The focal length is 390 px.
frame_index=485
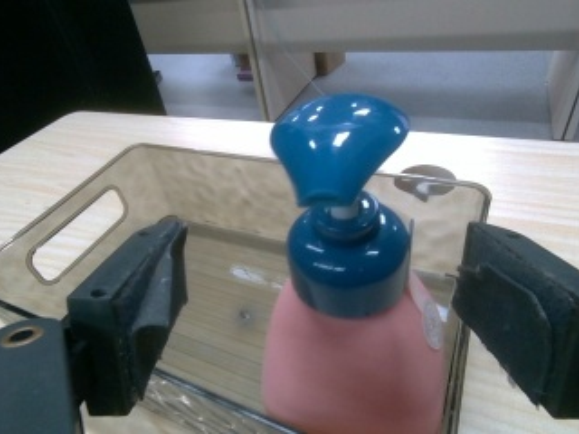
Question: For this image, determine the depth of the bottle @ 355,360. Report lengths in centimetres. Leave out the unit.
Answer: 12.0

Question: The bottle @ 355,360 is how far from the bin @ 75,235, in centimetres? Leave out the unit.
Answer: 32.7

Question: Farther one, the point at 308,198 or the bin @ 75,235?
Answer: bin @ 75,235

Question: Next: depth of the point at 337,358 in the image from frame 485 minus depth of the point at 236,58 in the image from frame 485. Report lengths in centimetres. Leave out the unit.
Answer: -237.0

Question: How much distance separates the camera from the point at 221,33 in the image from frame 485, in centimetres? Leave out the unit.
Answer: 169.5

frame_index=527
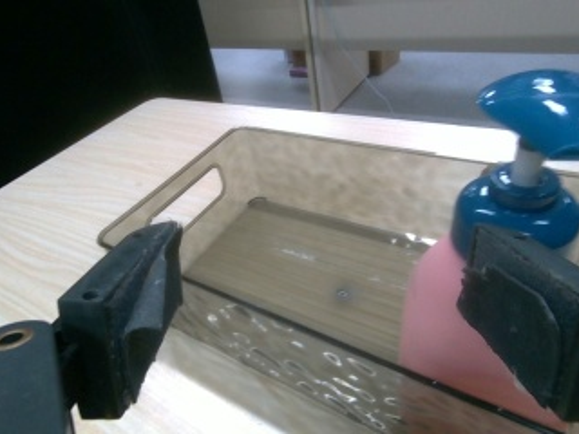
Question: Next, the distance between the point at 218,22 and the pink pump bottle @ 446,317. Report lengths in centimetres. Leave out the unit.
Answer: 201.1

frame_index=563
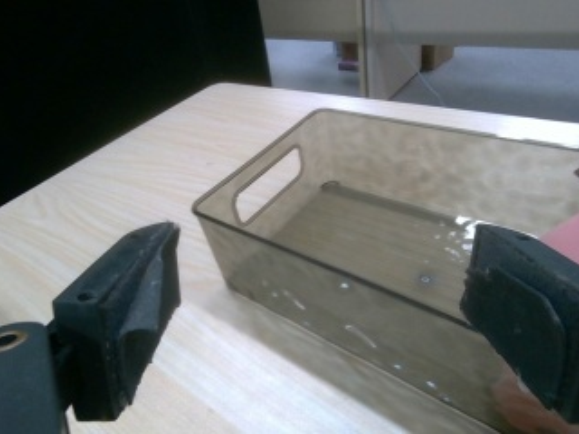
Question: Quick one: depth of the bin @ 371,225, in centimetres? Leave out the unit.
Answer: 32.6

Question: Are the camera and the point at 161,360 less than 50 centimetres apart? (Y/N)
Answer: Y

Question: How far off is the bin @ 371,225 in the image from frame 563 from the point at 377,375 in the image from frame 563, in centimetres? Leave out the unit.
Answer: 13.0

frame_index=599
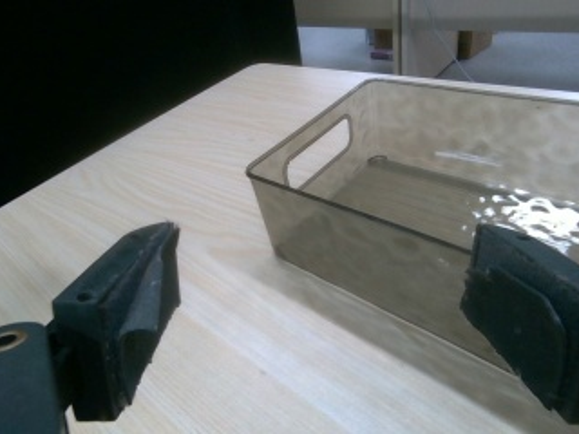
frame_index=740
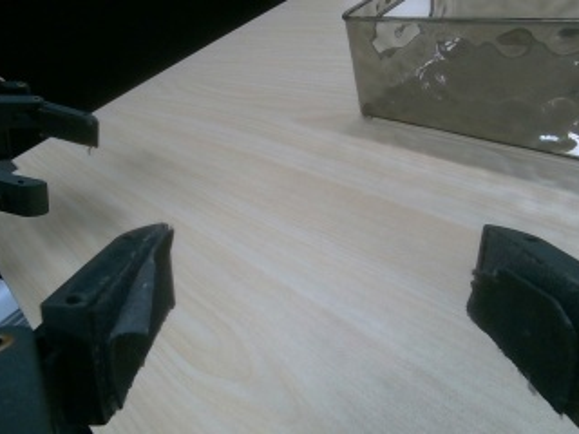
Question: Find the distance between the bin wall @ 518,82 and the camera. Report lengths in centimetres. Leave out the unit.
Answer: 21.1

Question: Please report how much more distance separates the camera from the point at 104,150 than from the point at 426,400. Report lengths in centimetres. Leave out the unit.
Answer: 23.9

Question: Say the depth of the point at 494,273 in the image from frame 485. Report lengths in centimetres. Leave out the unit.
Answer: 8.5

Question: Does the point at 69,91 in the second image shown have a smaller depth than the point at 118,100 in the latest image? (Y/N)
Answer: N

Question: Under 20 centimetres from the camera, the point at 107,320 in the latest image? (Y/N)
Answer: Y

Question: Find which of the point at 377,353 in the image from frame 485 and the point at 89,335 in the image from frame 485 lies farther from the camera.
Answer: point at 377,353 in the image from frame 485

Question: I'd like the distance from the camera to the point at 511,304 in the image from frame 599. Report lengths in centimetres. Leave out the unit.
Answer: 8.1

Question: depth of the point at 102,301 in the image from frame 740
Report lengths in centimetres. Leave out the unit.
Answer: 6.5

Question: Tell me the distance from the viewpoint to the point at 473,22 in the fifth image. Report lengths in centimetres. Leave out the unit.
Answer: 20.7

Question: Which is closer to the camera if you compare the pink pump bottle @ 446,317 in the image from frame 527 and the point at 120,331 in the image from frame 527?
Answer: point at 120,331 in the image from frame 527

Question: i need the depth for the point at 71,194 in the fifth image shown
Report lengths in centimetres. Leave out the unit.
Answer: 34.5

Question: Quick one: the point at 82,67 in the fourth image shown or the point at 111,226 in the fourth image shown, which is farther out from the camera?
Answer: point at 82,67 in the fourth image shown

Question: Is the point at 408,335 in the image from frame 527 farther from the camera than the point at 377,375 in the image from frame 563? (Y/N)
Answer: N

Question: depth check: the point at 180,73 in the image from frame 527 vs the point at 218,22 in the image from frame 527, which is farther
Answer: point at 218,22 in the image from frame 527

